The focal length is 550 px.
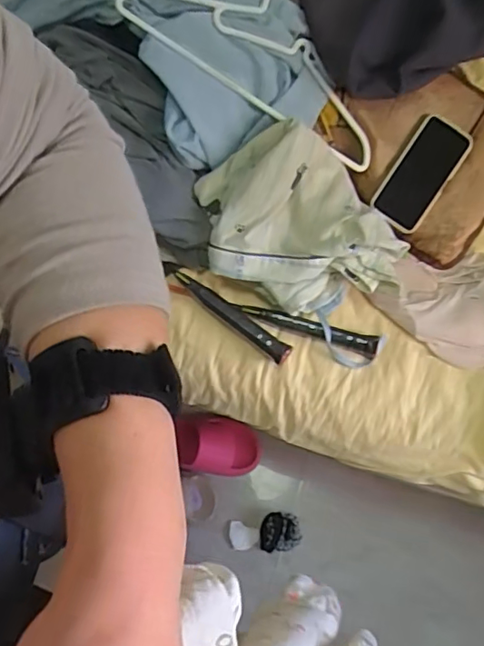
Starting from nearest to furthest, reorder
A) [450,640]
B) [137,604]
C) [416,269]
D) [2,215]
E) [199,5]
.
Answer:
[137,604]
[2,215]
[199,5]
[416,269]
[450,640]

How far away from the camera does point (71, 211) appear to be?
0.805 feet

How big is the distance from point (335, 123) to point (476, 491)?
579 millimetres

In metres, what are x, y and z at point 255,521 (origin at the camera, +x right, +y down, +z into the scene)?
(0.030, 0.427, 1.164)

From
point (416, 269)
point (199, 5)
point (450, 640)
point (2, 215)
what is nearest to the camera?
point (2, 215)

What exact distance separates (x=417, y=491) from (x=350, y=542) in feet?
0.601

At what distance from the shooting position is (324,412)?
0.791m

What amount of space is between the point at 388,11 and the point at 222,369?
548 millimetres

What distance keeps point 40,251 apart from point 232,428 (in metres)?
0.957

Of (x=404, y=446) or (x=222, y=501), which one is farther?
(x=222, y=501)

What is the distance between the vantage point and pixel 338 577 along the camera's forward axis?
1120 mm

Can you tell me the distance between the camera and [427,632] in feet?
3.575

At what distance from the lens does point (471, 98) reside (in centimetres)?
84.8

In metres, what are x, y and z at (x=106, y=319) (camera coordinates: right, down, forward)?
(-0.057, -0.001, 0.236)

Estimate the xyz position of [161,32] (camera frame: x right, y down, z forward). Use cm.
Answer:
(-10.6, -38.3, 76.4)

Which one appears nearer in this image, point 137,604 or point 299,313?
point 137,604

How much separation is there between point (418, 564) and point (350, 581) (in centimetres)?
14.9

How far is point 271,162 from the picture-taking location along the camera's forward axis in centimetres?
77.4

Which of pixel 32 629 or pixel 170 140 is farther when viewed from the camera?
pixel 170 140

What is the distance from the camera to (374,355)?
0.802m

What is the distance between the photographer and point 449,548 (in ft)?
3.746

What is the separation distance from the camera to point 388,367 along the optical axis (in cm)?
80.3

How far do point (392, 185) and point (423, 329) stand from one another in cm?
22.0
